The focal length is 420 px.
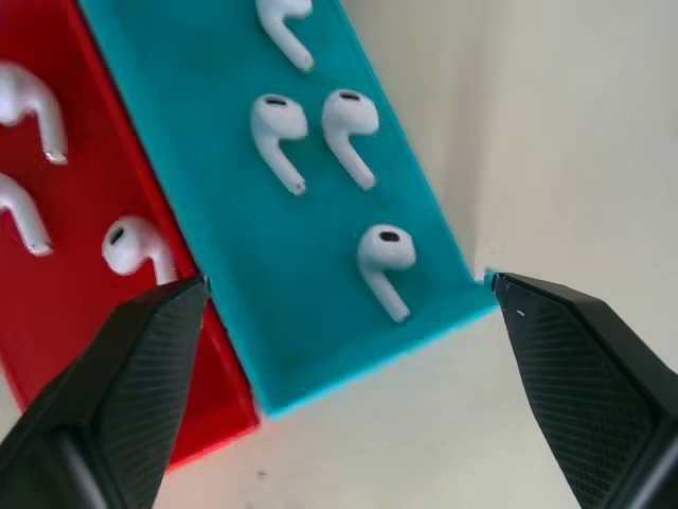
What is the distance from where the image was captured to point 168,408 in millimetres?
76

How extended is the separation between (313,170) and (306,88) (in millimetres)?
38

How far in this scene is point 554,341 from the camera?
0.251 ft

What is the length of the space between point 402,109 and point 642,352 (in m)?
0.150

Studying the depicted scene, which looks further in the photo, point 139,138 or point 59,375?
point 139,138

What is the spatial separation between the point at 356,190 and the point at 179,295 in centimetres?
11.3

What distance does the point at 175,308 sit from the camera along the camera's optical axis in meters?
0.082

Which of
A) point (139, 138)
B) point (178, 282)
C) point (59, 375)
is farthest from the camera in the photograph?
point (139, 138)

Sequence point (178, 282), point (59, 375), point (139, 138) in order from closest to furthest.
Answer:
point (59, 375) < point (178, 282) < point (139, 138)

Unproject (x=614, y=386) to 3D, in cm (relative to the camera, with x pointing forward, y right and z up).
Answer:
(6.2, 4.2, -2.0)

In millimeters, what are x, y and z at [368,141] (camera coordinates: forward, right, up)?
(186, 16, 50)

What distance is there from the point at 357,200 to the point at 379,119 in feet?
0.128

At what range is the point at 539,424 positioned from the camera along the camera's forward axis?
83 millimetres

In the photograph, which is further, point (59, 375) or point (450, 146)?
point (450, 146)

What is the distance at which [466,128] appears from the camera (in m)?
0.191

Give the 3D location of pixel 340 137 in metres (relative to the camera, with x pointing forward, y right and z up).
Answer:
(0.178, 0.004, 0.050)

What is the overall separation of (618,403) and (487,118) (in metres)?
0.160

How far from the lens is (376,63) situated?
19.0 centimetres

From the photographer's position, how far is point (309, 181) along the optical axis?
0.182 metres

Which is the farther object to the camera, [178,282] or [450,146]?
[450,146]

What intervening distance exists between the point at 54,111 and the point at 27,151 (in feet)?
0.069

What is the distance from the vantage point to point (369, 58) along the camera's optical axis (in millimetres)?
190

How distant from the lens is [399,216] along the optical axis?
0.601 ft
